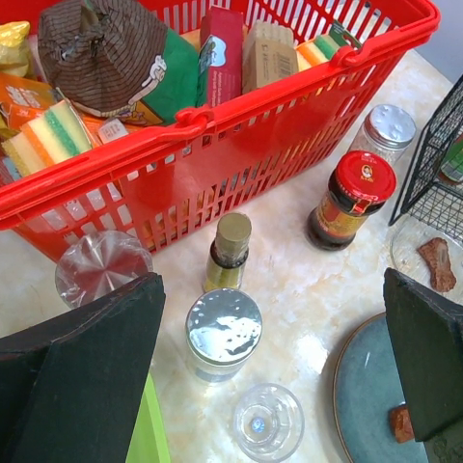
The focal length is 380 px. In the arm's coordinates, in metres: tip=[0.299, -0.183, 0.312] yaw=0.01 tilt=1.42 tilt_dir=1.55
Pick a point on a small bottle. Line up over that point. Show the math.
Small bottle: at (229, 253)
Going straight down, the gripper lands at: (237, 362)
Gap right in the image ~ -0.012 m
Gap up in the image ~ 0.095 m
Image right, in the arm's axes = (cos(yaw), sin(yaw)) = (cos(0.01), sin(0.01)) = (1.000, 0.010)
Image up, in the arm's axes = (-sin(yaw), cos(yaw)) = (-0.010, 1.000)
Move = gap right * image right + gap up * image up = -0.012 * (1.000, 0.010) + 0.095 * (-0.010, 1.000) = (-0.013, 0.095) m
Target = tip + move = (0.299, -0.183) + (-0.013, 0.095) = (0.286, -0.088) m
Distance to move = sqrt((-0.013)**2 + 0.095**2) = 0.096 m
Lined up before moving (within 0.02 m)? 0.096 >= 0.02, so no
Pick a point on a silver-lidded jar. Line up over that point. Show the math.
Silver-lidded jar: at (223, 333)
Going straight down, the gripper lands at: (237, 362)
Gap right in the image ~ -0.013 m
Gap up in the image ~ 0.019 m
Image right, in the arm's axes = (cos(yaw), sin(yaw)) = (cos(0.01), sin(0.01)) = (1.000, 0.010)
Image up, in the arm's axes = (-sin(yaw), cos(yaw)) = (-0.010, 1.000)
Move = gap right * image right + gap up * image up = -0.013 * (1.000, 0.010) + 0.019 * (-0.010, 1.000) = (-0.013, 0.019) m
Target = tip + move = (0.299, -0.183) + (-0.013, 0.019) = (0.286, -0.164) m
Distance to move = sqrt((-0.013)**2 + 0.019**2) = 0.023 m
Lined up before moving (within 0.02 m)? 0.023 >= 0.02, so no
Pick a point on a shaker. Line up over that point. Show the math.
Shaker: at (385, 130)
Going straight down, the gripper lands at: (237, 362)
Gap right in the image ~ 0.147 m
Gap up in the image ~ 0.249 m
Image right, in the arm's axes = (cos(yaw), sin(yaw)) = (cos(0.01), sin(0.01)) = (1.000, 0.010)
Image up, in the arm's axes = (-sin(yaw), cos(yaw)) = (-0.010, 1.000)
Move = gap right * image right + gap up * image up = 0.147 * (1.000, 0.010) + 0.249 * (-0.010, 1.000) = (0.145, 0.250) m
Target = tip + move = (0.299, -0.183) + (0.145, 0.250) = (0.444, 0.067) m
Distance to move = sqrt(0.145**2 + 0.250**2) = 0.289 m
Lined up before moving (within 0.02 m)? 0.289 >= 0.02, so no
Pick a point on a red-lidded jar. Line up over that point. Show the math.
Red-lidded jar: at (353, 198)
Going straight down, the gripper lands at: (237, 362)
Gap right in the image ~ 0.111 m
Gap up in the image ~ 0.171 m
Image right, in the arm's axes = (cos(yaw), sin(yaw)) = (cos(0.01), sin(0.01)) = (1.000, 0.010)
Image up, in the arm's axes = (-sin(yaw), cos(yaw)) = (-0.010, 1.000)
Move = gap right * image right + gap up * image up = 0.111 * (1.000, 0.010) + 0.171 * (-0.010, 1.000) = (0.109, 0.172) m
Target = tip + move = (0.299, -0.183) + (0.109, 0.172) = (0.408, -0.011) m
Distance to move = sqrt(0.109**2 + 0.172**2) = 0.204 m
Lined up before moving (within 0.02 m)? 0.204 >= 0.02, so no
